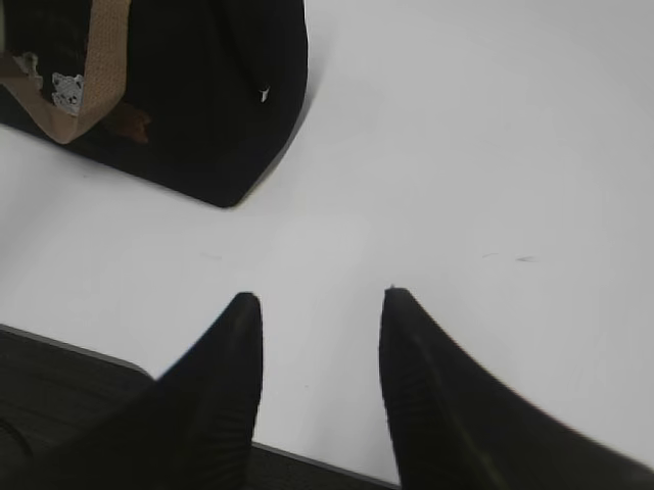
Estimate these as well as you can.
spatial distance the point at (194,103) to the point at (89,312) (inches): 6.4
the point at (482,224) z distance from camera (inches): 16.0
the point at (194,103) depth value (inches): 13.5
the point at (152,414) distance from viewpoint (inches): 2.8
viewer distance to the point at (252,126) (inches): 15.2
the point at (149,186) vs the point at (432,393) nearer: point at (432,393)
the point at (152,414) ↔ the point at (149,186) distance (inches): 14.5
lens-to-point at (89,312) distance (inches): 13.7
